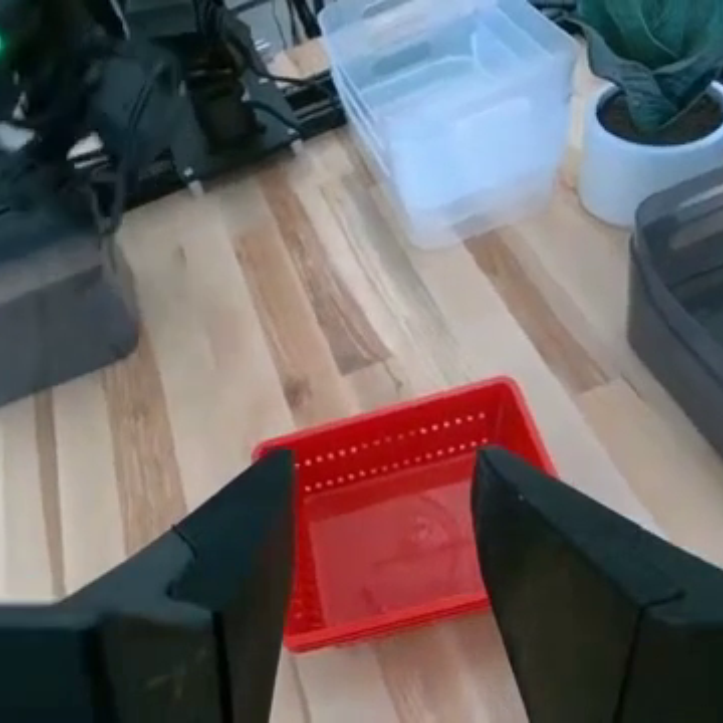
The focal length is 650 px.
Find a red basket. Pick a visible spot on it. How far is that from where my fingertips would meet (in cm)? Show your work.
Where the fingertips would meet: pixel (384, 475), depth ≈ 10.9 cm
Red basket: pixel (388, 571), depth ≈ 38.3 cm
Forward = object depth - fingertip depth = 38.3 - 10.9 = 27.4 cm
Right of the fingertips ≈ 2.9 cm
Down from the fingertips ≈ 10.3 cm
Distance = √(forward² + right² + down²) = √(27.4² + 2.9² + 10.3²) = 29.4 cm
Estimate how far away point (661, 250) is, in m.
0.39
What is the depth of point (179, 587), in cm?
6.2
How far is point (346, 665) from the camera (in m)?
0.37
